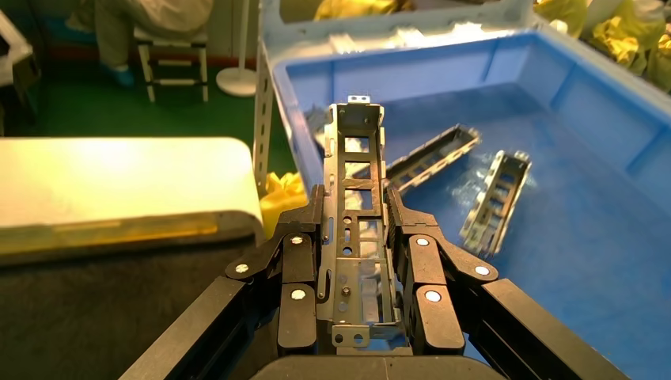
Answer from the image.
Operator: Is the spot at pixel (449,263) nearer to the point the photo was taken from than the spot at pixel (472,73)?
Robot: Yep
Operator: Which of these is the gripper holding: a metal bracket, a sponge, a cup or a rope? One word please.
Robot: Bracket
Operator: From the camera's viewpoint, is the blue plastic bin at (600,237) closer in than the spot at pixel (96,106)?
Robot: Yep
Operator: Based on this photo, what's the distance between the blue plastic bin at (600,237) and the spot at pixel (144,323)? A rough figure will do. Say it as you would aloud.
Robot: Twenty-one inches
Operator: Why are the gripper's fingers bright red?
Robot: They aren't red, the gripper's fingers are black.
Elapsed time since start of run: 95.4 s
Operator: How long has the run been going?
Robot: The run has been going for 95.4 s.
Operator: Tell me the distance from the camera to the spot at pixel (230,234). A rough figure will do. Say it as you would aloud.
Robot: Twenty-three inches
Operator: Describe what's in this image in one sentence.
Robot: A black two-finger gripper holds a slotted metal frame beside a large blue plastic tub with similar metal parts in it, with a person seated in the background.
